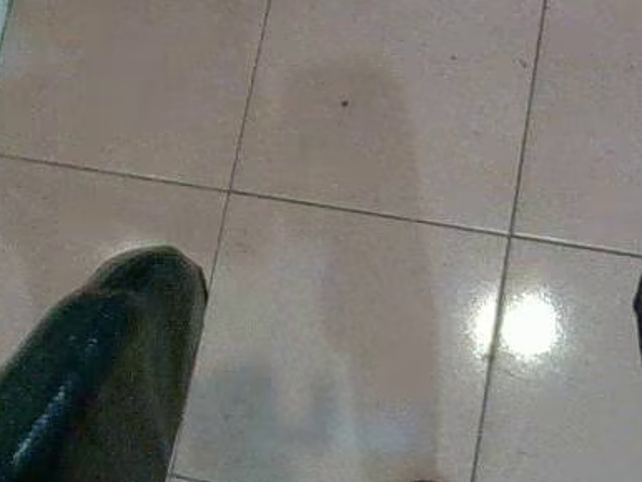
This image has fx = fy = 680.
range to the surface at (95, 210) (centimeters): 71.7
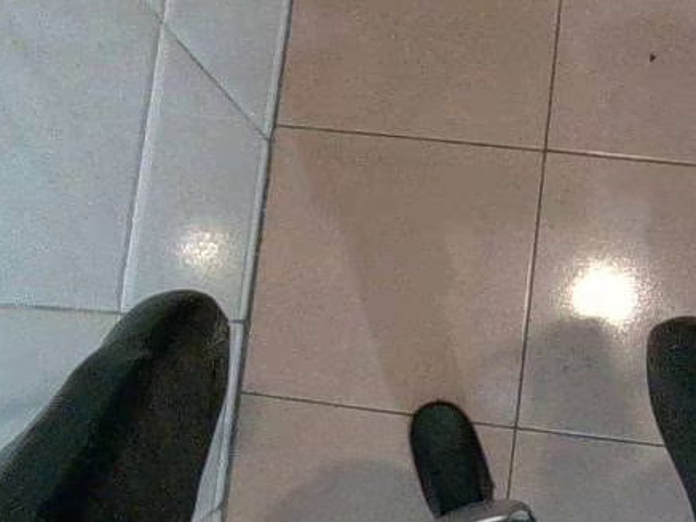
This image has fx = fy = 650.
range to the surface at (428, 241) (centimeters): 66.1
